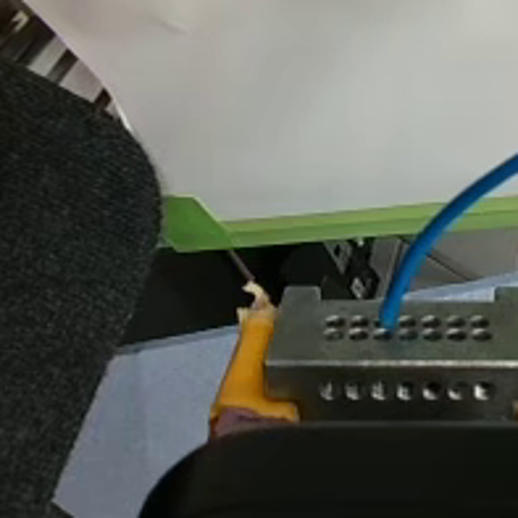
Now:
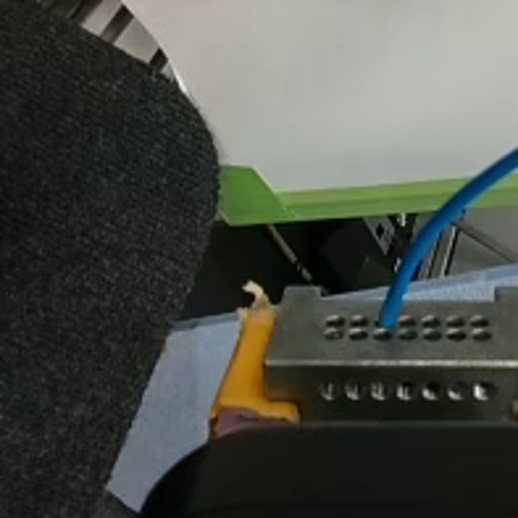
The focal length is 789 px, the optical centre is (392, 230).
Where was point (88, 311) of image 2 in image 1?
[31, 339]
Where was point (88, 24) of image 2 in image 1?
[34, 67]
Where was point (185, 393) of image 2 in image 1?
[133, 415]
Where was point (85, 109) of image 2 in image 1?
[30, 146]
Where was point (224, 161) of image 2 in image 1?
[167, 193]
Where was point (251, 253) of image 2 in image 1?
[208, 277]
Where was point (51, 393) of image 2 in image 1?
out of view
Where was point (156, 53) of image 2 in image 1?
[100, 93]
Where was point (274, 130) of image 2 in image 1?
[213, 164]
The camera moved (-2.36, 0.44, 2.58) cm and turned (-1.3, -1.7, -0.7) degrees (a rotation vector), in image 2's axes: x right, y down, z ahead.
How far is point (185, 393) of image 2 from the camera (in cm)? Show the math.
Same point in image 1: (133, 415)
Lens distortion: small
With the camera's turn undone = (133, 415) rotated by (1.3, 1.7, 0.7) degrees = (158, 392)
Shift in x = 158 - 185 = -27 px
Pixels from centre = 158 - 392 = -234 px
Depth = (focal length * move right - pixels from centre * move ahead) / shift = (789 * (-2.36) - (-234) * 2.58) / (-27) = (-1862.04 - (-603.72)) / (-27) = -1258.32 / (-27) = 46.6 cm
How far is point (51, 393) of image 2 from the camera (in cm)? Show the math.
Same point in image 1: out of view, so can't triangulate
Depth ≈ 34.6 cm
